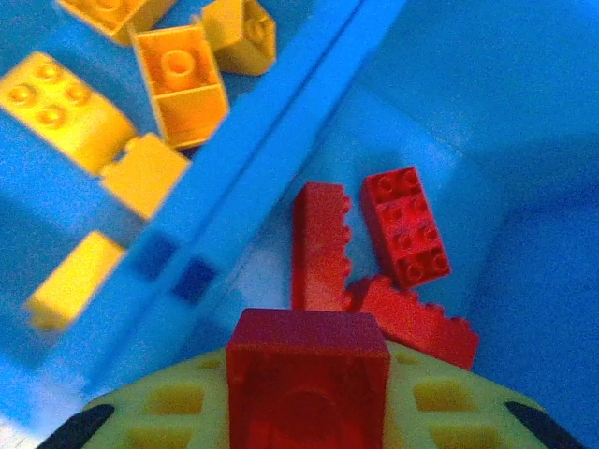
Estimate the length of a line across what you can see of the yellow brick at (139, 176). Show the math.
Actual size ≈ 3.1 cm
Edges: (121, 201), (164, 144)
Apparent size = √((164 − 121)² + (201 − 144)²) = 71 px
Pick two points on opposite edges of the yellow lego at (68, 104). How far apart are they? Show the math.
Actual size ≈ 3.2 cm
Edges: (44, 138), (85, 83)
Apparent size = √((85 − 44)² + (138 − 83)²) = 69 px
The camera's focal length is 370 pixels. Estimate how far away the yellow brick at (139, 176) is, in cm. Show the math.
Depth = focal length × actual size / apparent size = 370 × 3.1 / 71 = 16.2 cm
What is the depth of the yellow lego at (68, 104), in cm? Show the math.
Depth = focal length × actual size / apparent size = 370 × 3.2 / 69 = 17.2 cm
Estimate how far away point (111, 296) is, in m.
0.078
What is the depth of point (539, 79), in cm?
16.0
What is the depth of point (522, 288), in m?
0.192
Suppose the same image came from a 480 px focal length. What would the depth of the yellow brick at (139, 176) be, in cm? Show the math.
Depth = focal length × actual size / apparent size = 480 × 3.1 / 71 = 21.0 cm
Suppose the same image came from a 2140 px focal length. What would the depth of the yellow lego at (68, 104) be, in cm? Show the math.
Depth = focal length × actual size / apparent size = 2140 × 3.2 / 69 = 99.2 cm
